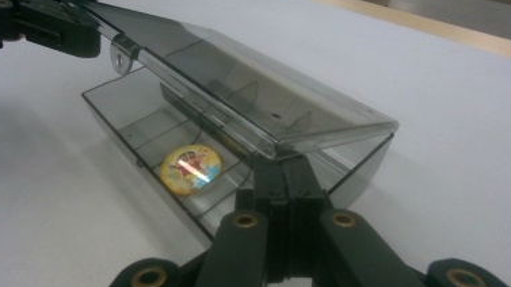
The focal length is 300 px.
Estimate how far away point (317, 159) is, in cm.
22.3
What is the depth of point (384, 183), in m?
0.21
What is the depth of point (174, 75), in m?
0.14
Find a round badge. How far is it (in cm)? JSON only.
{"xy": [191, 164], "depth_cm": 21.3}
